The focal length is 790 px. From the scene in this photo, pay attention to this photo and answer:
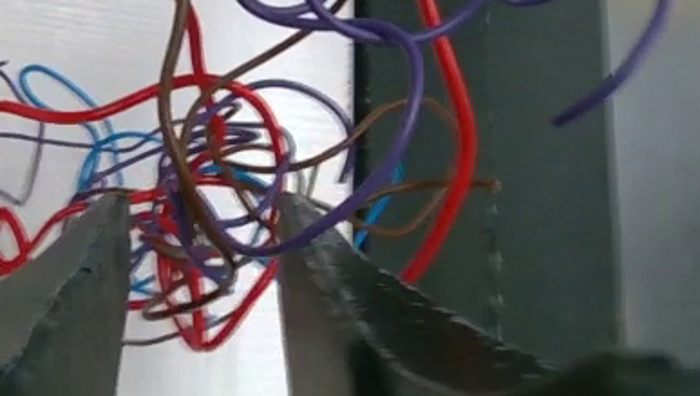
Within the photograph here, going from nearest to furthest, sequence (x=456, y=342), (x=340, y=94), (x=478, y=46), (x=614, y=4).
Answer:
(x=456, y=342)
(x=340, y=94)
(x=478, y=46)
(x=614, y=4)

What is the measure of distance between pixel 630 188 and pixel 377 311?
0.35 metres

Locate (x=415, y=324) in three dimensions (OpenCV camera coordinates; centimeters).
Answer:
(0.7, 1.4, 9.0)

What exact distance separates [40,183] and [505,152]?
0.704 ft

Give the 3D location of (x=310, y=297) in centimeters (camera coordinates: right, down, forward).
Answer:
(-0.6, 1.3, 11.0)

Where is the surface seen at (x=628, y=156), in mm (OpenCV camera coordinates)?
(135, -22, 415)

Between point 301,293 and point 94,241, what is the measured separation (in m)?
0.03

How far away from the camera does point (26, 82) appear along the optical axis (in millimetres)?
309

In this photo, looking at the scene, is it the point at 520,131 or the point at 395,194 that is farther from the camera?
the point at 520,131

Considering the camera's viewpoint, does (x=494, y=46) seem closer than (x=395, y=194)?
No

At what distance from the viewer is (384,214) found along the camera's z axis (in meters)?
0.36

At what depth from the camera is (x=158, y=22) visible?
1.088 ft

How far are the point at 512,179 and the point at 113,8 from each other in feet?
0.66

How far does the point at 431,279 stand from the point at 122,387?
0.470 ft

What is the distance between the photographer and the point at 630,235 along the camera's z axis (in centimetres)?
40.9

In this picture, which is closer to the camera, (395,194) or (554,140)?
(395,194)

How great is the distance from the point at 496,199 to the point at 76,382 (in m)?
0.31

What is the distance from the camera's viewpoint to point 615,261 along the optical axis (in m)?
0.40

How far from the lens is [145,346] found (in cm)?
31.6

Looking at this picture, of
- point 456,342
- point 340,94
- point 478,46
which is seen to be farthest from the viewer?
point 478,46

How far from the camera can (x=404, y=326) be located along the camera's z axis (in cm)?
8.9

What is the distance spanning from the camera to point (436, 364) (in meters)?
0.08

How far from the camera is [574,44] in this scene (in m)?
0.41
